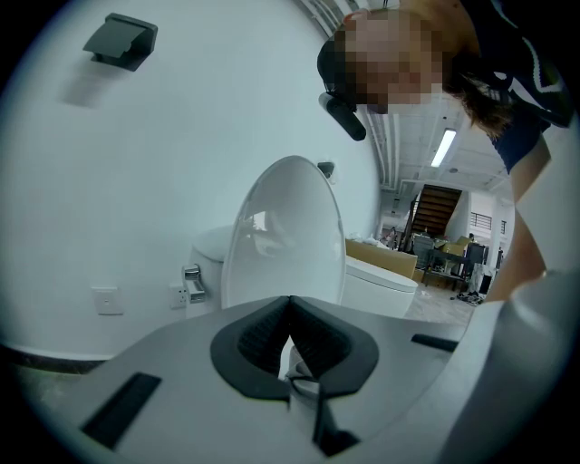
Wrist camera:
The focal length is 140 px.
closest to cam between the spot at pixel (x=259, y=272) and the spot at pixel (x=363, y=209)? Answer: The spot at pixel (x=259, y=272) is closer to the camera.
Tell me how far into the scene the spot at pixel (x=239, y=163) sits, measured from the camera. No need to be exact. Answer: Maybe 0.49 m.
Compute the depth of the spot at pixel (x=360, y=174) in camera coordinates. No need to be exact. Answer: Roughly 1.73 m from the viewpoint.
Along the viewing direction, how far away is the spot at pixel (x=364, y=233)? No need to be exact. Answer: Around 2.67 m.
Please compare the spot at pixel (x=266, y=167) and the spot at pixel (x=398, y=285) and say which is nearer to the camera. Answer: the spot at pixel (x=266, y=167)
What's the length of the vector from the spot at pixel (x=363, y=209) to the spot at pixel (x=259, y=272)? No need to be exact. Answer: Around 2.45 m.
